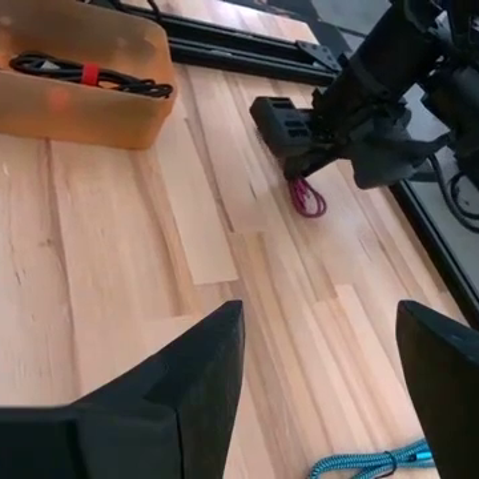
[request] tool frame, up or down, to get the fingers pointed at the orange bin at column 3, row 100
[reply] up
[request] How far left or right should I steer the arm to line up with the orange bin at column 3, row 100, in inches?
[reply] 9.0 left
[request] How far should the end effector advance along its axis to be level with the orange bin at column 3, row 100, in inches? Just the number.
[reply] 10.0
